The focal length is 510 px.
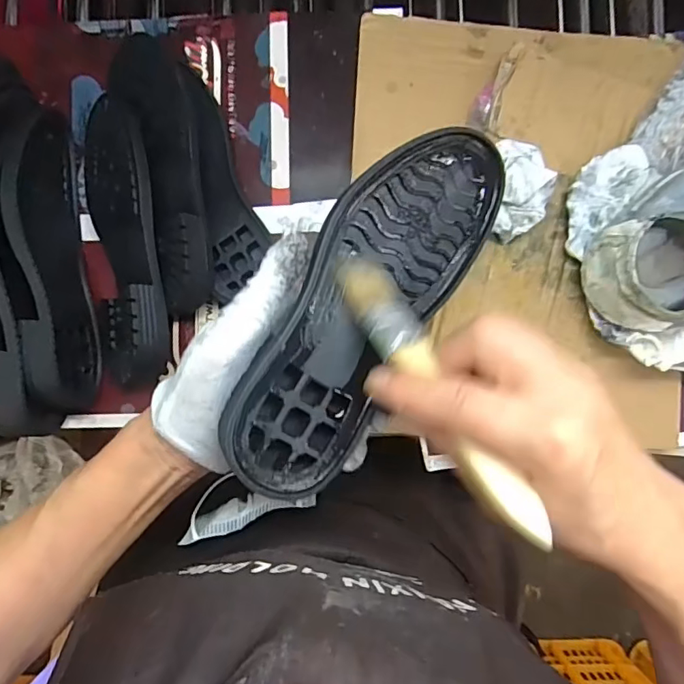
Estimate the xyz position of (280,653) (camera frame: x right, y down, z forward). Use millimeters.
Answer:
(-20, 101, 166)

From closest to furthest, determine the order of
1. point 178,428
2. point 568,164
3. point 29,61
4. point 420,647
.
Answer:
point 420,647
point 178,428
point 568,164
point 29,61

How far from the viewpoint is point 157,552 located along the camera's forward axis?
333 millimetres

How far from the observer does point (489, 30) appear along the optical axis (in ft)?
1.31

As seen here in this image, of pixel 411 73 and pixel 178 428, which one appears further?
pixel 411 73

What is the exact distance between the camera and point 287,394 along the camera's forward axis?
23.5cm

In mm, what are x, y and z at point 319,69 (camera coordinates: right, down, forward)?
(-18, -217, 408)

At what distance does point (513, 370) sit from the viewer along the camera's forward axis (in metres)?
0.21

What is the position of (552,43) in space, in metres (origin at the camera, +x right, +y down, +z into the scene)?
(0.165, -0.233, 0.401)

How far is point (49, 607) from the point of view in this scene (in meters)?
0.27

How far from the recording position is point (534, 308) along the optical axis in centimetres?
38.2

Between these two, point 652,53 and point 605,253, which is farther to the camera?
point 652,53

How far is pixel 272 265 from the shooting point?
0.23m

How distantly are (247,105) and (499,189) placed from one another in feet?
0.75

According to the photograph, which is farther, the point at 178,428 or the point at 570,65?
the point at 570,65

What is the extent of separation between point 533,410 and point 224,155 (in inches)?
11.94

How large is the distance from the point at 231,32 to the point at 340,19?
89mm

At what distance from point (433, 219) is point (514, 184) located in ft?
0.36

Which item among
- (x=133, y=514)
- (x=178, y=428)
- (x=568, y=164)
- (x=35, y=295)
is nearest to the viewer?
(x=178, y=428)

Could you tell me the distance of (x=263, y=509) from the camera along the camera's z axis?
0.34 metres

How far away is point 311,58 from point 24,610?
416mm

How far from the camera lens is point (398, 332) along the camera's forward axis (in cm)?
23.9

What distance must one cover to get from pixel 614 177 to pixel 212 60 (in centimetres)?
32.4
